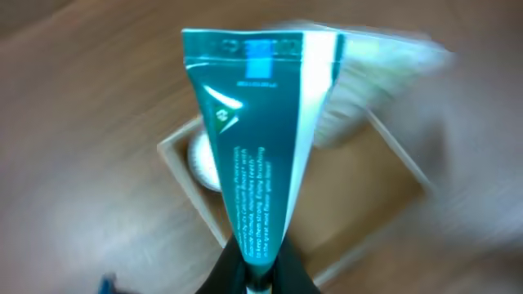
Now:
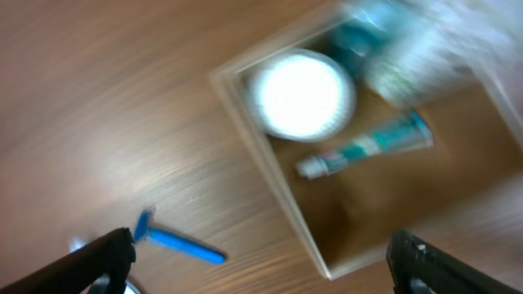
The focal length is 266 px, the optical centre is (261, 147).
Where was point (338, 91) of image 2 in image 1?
hidden
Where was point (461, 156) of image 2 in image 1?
[391, 184]
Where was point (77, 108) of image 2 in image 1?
[42, 187]
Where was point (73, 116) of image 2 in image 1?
[38, 195]
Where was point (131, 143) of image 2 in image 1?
[95, 213]
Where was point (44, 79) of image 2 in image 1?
[10, 164]
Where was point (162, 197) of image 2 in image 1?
[127, 262]
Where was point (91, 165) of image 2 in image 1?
[56, 240]
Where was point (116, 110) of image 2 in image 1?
[80, 184]
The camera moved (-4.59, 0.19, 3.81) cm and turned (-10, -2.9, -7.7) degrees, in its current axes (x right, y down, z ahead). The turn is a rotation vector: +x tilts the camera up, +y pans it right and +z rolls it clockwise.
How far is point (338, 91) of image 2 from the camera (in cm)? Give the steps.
In image 1: hidden, so can't triangulate
Estimated depth ≈ 23.2 cm
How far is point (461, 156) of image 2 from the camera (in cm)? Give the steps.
In image 1: (391, 184)
Lens distortion: small
With the camera's turn undone = (391, 184) rotated by (10, 2.9, 7.7) degrees = (403, 156)
Parallax in x = 403 - 461 = -58 px
Pixels from centre = 403 - 261 = 142 px
Depth = (focal length * move right - pixels from centre * move ahead) / parallax = (266 * (-4.59) - 142 * 3.81) / (-58) = (-1220.94 - 541.02) / (-58) = -1761.96 / (-58) = 30.4 cm
